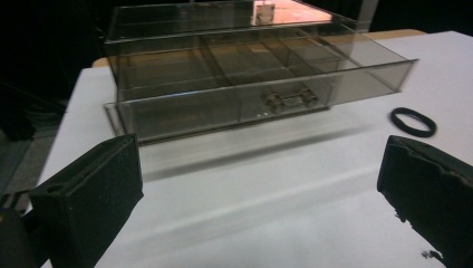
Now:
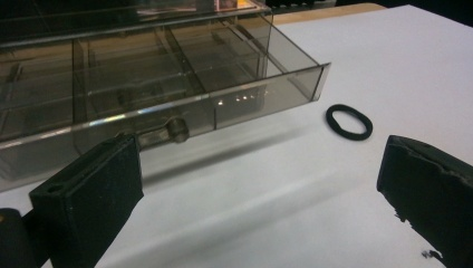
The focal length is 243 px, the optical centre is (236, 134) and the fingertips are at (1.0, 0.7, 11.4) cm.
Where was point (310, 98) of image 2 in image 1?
[395, 90]
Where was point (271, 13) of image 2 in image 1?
[354, 24]
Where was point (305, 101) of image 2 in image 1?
[389, 91]
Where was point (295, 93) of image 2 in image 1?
[378, 85]
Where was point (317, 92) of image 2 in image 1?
[403, 84]
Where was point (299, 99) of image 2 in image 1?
[383, 90]
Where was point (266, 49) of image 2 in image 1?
[347, 54]
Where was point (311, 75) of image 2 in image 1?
[399, 68]
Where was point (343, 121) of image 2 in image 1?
[407, 122]
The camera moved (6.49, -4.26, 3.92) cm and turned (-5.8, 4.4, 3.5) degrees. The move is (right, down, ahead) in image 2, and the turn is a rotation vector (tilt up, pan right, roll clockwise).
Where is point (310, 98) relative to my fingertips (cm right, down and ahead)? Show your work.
Match in image 1: (395, 90)
Lens distortion: small
Corrected for the turn = (395, 90) rotated by (5.8, -4.4, -3.5) degrees = (370, 58)
Parallax in x = 370 - 310 = 60 px
Pixels from centre = 370 - 236 = 134 px
Depth = (focal length * move right - pixels from centre * move ahead) / parallax = (243 * 6.49 - 134 * 3.92) / 60 = (1577.07 - 525.28) / 60 = 1051.79 / 60 = 17.5 cm
Right of the camera = (x - centre x) * depth / focal length = (310 - 236) * 17.5 / 243 = 5.3 cm
Down from the camera = (y - centre y) * depth / focal length = (98 - 134) * 17.5 / 243 = -2.6 cm
Offset = (right, down, depth) - fingertips = (5.3, -2.6, 17.5) - (1.0, 0.7, 11.4) = (4.3, -3.3, 6.1) cm
Is that point where the fingertips would close? no
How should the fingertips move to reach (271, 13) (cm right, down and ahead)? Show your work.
Match in image 1: (354, 24)
Lens distortion: small
Corrected for the turn = (354, 24) rotated by (5.8, -4.4, -3.5) degrees = (330, -10)
Parallax in x = 330 - 271 = 59 px
Pixels from centre = 330 - 236 = 94 px
Depth = (focal length * move right - pixels from centre * move ahead) / parallax = (243 * 6.49 - 94 * 3.92) / 59 = (1577.07 - 368.48) / 59 = 1208.59 / 59 = 20.5 cm
Right of the camera = (x - centre x) * depth / focal length = (271 - 236) * 20.5 / 243 = 3.0 cm
Down from the camera = (y - centre y) * depth / focal length = (13 - 134) * 20.5 / 243 = -10.2 cm
Offset = (right, down, depth) - fingertips = (3.0, -10.2, 20.5) - (1.0, 0.7, 11.4) = (2.0, -10.9, 9.1) cm
Is that point where the fingertips would close? no
